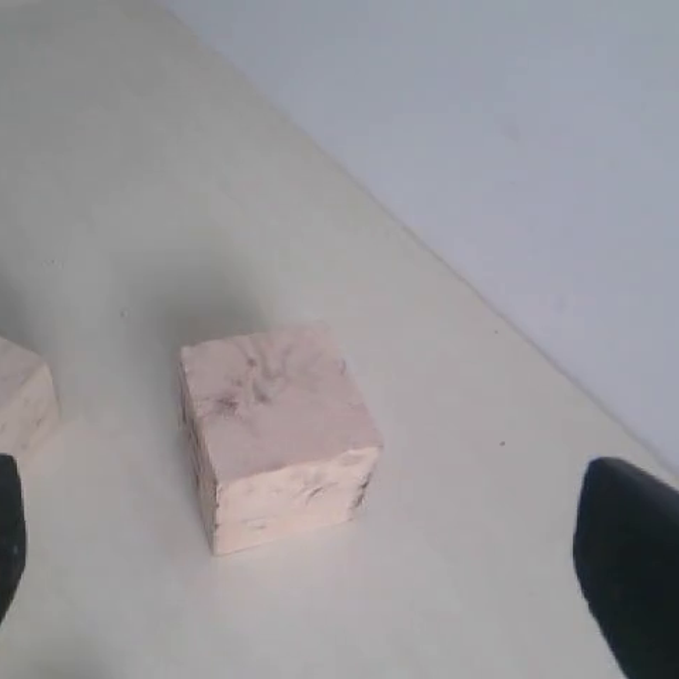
Ignoring sideways offset, the largest cube is ahead of the fingertips along the approach axis by 7.2 inches.
Lining my fingers up with the largest cube takes a sideways move of 0.3 inches left.
